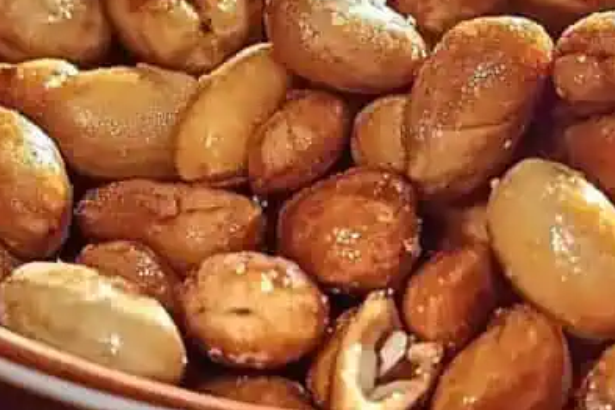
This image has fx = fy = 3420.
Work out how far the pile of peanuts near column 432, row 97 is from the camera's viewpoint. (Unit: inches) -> That's 10.7 in.
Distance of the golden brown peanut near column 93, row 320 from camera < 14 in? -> Yes
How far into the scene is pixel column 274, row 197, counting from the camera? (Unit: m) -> The camera is 0.276 m from pixel column 274, row 197.
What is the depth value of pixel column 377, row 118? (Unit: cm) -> Depth: 27.6 cm.
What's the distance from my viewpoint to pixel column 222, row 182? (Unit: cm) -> 27.7 cm from the camera.
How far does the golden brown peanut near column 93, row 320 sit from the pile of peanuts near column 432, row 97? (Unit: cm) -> The distance is about 3.3 cm.
